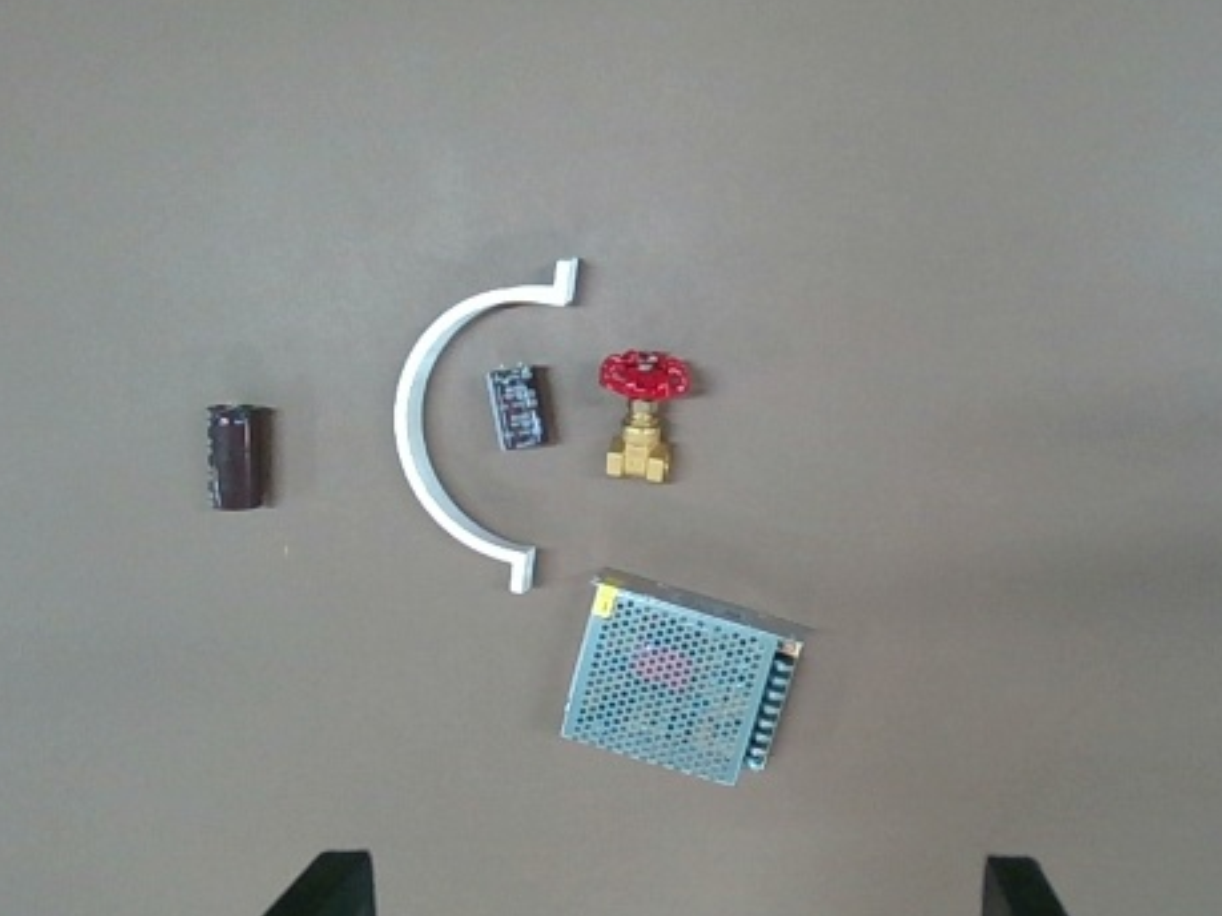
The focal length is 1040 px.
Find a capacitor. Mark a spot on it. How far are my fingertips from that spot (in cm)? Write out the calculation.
Where the fingertips would meet: pixel (678, 912), depth ≈ 16.4 cm
Capacitor: pixel (240, 459), depth ≈ 61.9 cm
Ahead = object depth - fingertip depth = 61.9 - 16.4 = 45.5 cm
Right of the fingertips ≈ -29.2 cm
Down from the fingertips ≈ -10.0 cm
Distance = sqrt(ahead^2 + right^2 + down^2) = sqrt(45.5^2 + (-29.2)^2 + (-10.0)^2) = 55.0 cm
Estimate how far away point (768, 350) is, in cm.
60.7
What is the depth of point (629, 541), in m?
0.633
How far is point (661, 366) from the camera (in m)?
0.584
